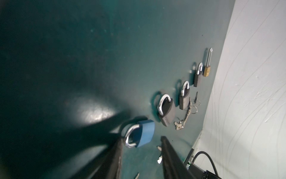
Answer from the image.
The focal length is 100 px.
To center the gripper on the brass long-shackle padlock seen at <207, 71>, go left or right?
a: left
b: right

b

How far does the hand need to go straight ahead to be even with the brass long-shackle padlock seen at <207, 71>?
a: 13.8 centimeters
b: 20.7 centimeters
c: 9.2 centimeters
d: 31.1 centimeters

b

